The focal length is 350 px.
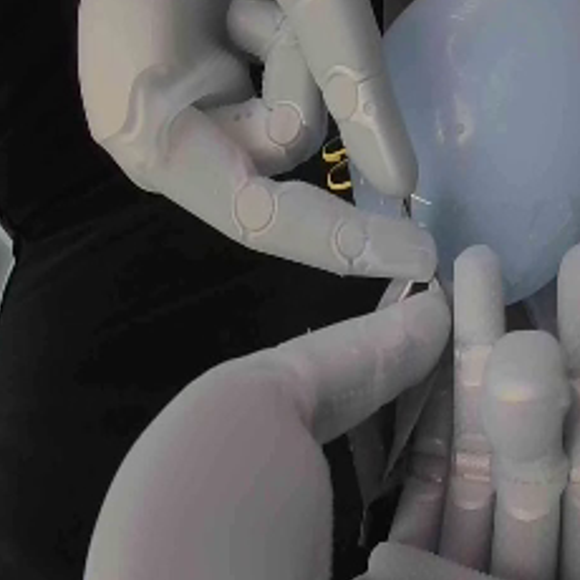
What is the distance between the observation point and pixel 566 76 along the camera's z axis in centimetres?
12.7

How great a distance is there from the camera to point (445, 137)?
0.165 meters

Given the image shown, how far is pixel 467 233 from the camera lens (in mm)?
167

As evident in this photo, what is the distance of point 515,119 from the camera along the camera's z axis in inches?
5.66

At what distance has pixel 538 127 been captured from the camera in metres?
0.139

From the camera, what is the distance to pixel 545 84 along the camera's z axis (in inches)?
5.21

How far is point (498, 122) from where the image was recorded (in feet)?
0.487

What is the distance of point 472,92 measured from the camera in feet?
0.501

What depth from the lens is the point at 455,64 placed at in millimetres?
156
